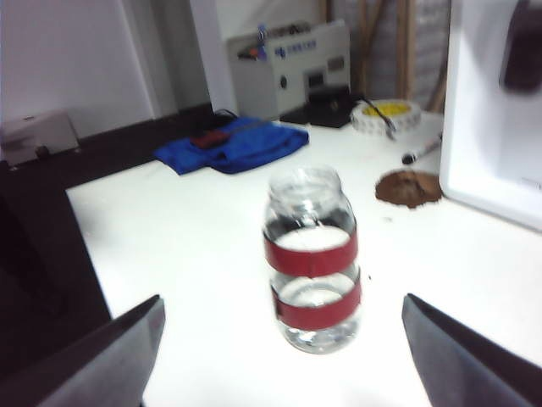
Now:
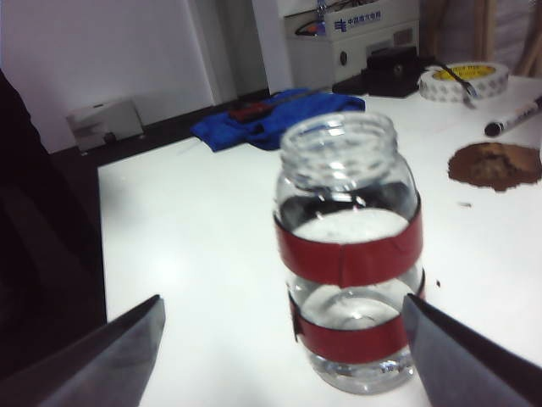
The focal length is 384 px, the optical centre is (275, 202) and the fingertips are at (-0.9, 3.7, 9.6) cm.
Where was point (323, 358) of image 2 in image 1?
[295, 329]
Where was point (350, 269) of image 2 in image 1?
[315, 268]
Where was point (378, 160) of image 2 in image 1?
[329, 196]
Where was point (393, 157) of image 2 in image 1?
[339, 194]
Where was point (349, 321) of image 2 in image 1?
[313, 302]
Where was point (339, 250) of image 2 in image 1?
[308, 255]
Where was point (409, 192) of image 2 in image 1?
[349, 216]
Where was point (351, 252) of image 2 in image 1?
[315, 256]
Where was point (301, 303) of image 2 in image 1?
[280, 292]
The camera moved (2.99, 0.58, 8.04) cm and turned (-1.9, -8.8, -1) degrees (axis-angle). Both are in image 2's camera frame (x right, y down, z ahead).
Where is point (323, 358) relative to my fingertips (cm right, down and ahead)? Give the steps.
In image 1: (295, 329)
Lens distortion: small
Corrected for the turn = (295, 329) rotated by (1.9, 8.8, 1) degrees = (352, 318)
Parallax in y = 318 − 358 = -40 px
Pixels from centre = 318 − 202 = 116 px
Depth = (focal length × move down − pixels from centre × move ahead) ÷ parallax = (384 × 0.58 − 116 × 8.04) ÷ (-40) = (222.72 − 932.64) ÷ (-40) = -709.92 ÷ (-40) = 17.7 cm
Right of the camera = (x − centre x) × depth ÷ focal length = (323 − 275) × 17.7 ÷ 384 = 2.2 cm
Down from the camera = (y − centre y) × depth ÷ focal length = (358 − 202) × 17.7 ÷ 384 = 7.2 cm
From the fingertips = (right, down, depth) − fingertips = (2.2, 7.2, 17.7) − (-0.9, 3.7, 9.6) = (3.1, 3.5, 8.1) cm
Would the fingertips close on that exact spot? no
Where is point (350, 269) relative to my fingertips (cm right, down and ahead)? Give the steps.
In image 1: (315, 268)
Lens distortion: small
Corrected for the turn = (315, 268) rotated by (1.9, 8.8, 1) degrees = (375, 258)
Parallax in x = 375 − 350 = 25 px
Pixels from centre = 375 − 275 = 100 px
Depth = (focal length × move right − pixels from centre × move ahead) ÷ parallax = (384 × 2.99 − 100 × 8.04) ÷ 25 = (1148.16 − 804) ÷ 25 = 344.16 ÷ 25 = 13.8 cm
Right of the camera = (x − centre x) × depth ÷ focal length = (350 − 275) × 13.8 ÷ 384 = 2.7 cm
Down from the camera = (y − centre y) × depth ÷ focal length = (269 − 202) × 13.8 ÷ 384 = 2.4 cm
From the fingertips = (right, down, depth) − fingertips = (2.7, 2.4, 13.8) − (-0.9, 3.7, 9.6) = (3.6, -1.3, 4.2) cm
Would the fingertips close on that exact spot? no
